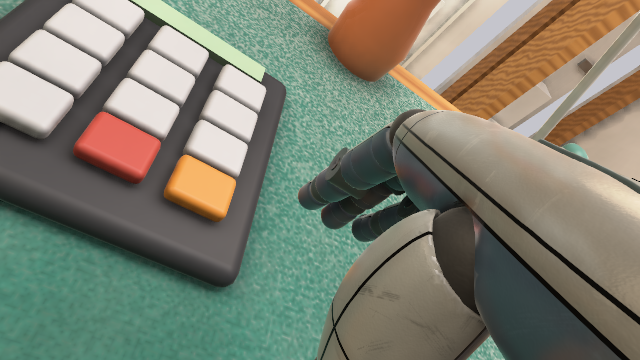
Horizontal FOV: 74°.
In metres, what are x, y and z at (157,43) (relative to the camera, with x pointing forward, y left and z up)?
(0.343, 0.132, 0.111)

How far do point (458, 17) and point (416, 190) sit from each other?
7.598 feet

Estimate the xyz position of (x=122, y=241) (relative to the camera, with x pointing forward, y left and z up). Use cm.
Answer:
(26.5, 12.4, -3.9)

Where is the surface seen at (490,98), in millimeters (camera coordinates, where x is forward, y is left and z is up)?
(2085, -842, 403)

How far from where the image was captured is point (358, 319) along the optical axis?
0.086 meters

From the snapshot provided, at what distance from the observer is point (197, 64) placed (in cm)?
35.8

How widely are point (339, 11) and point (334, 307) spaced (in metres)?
2.291

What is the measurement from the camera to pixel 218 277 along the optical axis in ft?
0.945

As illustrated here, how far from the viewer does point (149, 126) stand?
296mm

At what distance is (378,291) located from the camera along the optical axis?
8.3cm

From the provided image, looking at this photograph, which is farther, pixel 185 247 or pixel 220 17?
pixel 220 17

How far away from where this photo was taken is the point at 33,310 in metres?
0.229

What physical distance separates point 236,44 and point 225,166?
0.661ft

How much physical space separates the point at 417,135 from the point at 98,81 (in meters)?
0.277

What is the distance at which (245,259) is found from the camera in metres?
0.326

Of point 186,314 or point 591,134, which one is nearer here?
point 186,314

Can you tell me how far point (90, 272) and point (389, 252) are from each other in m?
0.233

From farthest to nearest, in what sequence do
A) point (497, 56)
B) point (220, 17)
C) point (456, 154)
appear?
point (497, 56), point (220, 17), point (456, 154)

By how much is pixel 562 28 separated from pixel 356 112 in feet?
5.928

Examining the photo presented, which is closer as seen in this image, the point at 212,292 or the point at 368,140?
the point at 368,140

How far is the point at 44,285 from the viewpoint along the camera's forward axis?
0.238m

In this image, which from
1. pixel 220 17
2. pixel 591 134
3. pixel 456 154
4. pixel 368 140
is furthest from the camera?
pixel 591 134

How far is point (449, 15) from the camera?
2.152 m
